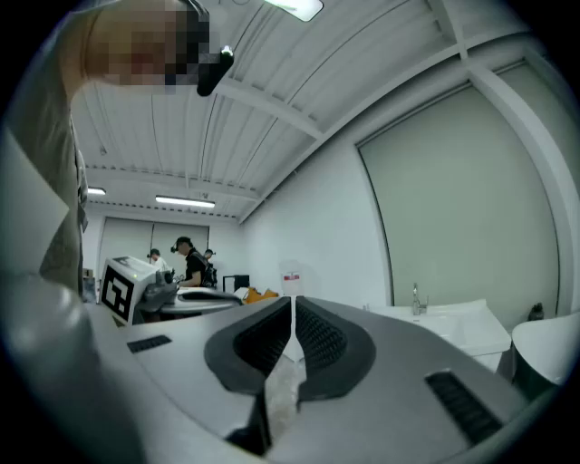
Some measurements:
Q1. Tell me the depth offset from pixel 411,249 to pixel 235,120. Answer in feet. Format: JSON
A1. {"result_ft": 1.2}

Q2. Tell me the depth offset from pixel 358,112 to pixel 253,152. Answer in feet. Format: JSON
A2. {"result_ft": 2.5}

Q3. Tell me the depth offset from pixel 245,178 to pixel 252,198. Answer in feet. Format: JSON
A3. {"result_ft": 1.3}

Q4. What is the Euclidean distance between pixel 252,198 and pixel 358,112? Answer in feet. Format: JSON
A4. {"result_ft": 7.9}

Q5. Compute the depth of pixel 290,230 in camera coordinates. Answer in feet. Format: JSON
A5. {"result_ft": 7.1}

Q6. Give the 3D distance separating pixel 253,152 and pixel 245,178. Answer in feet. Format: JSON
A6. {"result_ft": 2.3}

